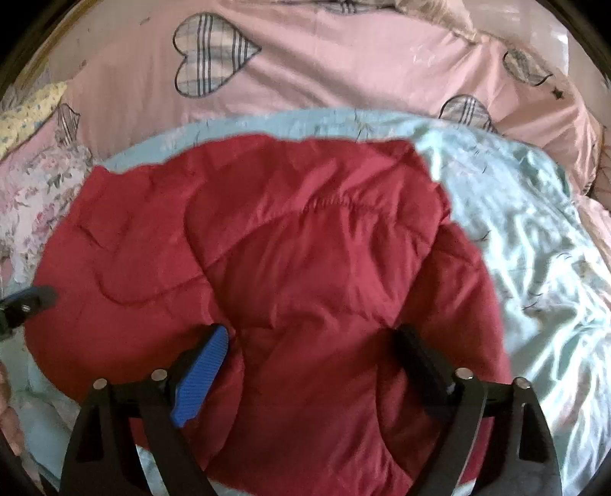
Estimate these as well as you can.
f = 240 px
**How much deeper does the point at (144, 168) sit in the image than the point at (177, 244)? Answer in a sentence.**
Along the viewing axis, the point at (144, 168) lies beyond the point at (177, 244) by 4.1 inches.

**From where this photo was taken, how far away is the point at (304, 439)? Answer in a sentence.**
From where the picture was taken, the point at (304, 439) is about 2.9 inches away.

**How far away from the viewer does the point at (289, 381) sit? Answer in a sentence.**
Looking through the camera, the point at (289, 381) is about 3.5 inches away.

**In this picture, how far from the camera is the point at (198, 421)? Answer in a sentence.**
From the viewpoint of this photo, the point at (198, 421) is 3.1 inches away.

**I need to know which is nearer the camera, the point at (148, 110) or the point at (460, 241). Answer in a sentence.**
Of the point at (148, 110) and the point at (460, 241), the shallower in depth is the point at (460, 241).

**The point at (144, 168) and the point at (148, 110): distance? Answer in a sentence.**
Measured point to point, the point at (144, 168) and the point at (148, 110) are 12.4 inches apart.

